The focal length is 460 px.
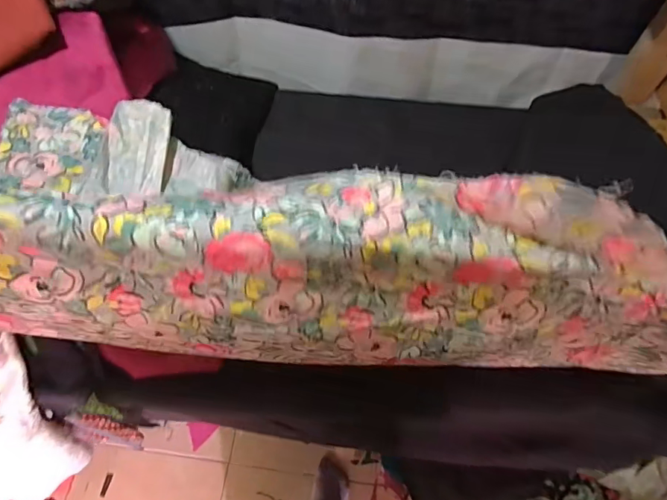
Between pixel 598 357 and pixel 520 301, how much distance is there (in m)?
0.157

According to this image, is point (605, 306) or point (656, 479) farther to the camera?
point (656, 479)

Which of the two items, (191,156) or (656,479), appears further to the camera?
(656,479)

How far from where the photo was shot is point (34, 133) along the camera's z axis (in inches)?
18.66

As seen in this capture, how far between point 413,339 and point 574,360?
7.54 inches

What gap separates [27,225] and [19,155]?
22.3 centimetres

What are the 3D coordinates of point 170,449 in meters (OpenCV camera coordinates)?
(-0.451, 0.551, 1.238)

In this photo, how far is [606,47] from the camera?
81.8cm

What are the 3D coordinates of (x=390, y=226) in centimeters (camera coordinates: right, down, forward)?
(3.8, -1.5, 31.6)

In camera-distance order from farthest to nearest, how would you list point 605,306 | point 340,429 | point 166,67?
point 340,429 > point 166,67 > point 605,306

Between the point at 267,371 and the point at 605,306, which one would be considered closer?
the point at 605,306

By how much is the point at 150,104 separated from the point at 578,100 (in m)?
0.564

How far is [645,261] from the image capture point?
321 millimetres

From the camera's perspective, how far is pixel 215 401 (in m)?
0.794

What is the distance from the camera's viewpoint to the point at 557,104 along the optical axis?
2.220 ft

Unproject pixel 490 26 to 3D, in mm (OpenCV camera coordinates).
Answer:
(265, -379, 817)

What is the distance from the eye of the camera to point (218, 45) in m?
0.884

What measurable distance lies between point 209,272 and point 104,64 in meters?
0.399

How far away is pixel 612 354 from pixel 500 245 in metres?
0.226

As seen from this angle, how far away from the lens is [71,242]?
29.8cm

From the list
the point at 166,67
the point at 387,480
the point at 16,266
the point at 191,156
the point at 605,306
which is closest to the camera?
the point at 16,266

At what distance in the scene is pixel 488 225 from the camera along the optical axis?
13.09 inches

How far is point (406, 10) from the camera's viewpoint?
78.7 centimetres
